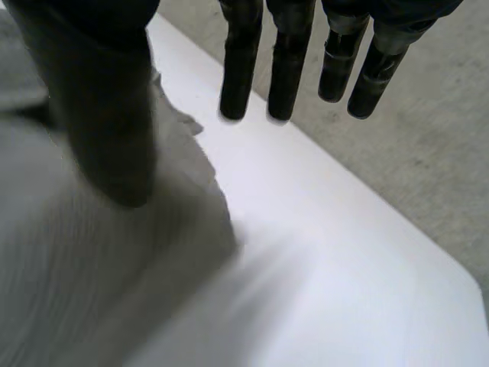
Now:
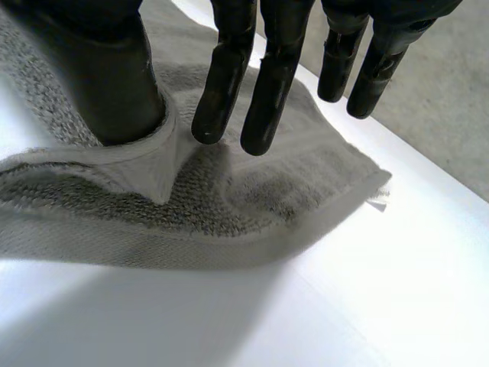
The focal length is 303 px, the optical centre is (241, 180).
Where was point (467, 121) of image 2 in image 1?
[396, 153]
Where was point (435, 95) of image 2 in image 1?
[370, 129]
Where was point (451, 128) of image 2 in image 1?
[384, 159]
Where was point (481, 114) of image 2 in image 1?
[406, 148]
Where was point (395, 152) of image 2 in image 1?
[333, 179]
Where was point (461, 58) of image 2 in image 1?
[389, 100]
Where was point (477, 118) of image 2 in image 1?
[403, 151]
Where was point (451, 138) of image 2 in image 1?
[384, 167]
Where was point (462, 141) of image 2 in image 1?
[393, 171]
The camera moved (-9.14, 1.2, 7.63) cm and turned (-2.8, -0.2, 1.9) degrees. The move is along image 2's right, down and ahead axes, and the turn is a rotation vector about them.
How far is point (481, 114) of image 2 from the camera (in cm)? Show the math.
Same point in image 1: (406, 148)
Lens distortion: small
Without the rotation = (406, 148) rotated by (2.8, 0.2, -1.9) degrees = (407, 127)
Shift in x = 407 - 481 = -74 px
Pixels from centre = 407 - 241 = 166 px
Depth = (focal length * move right - pixels from centre * move ahead) / shift = (303 * (-9.14) - 166 * 7.63) / (-74) = (-2769.42 - 1266.58) / (-74) = -4036 / (-74) = 54.5 cm
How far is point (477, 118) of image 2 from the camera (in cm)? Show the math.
Same point in image 1: (403, 151)
Lens distortion: small
Without the rotation = (403, 151) rotated by (2.8, 0.2, -1.9) degrees = (404, 130)
Shift in x = 404 - 477 = -73 px
Pixels from centre = 404 - 241 = 163 px
Depth = (focal length * move right - pixels from centre * move ahead) / shift = (303 * (-9.14) - 163 * 7.63) / (-73) = (-2769.42 - 1243.69) / (-73) = -4013.11 / (-73) = 55.0 cm
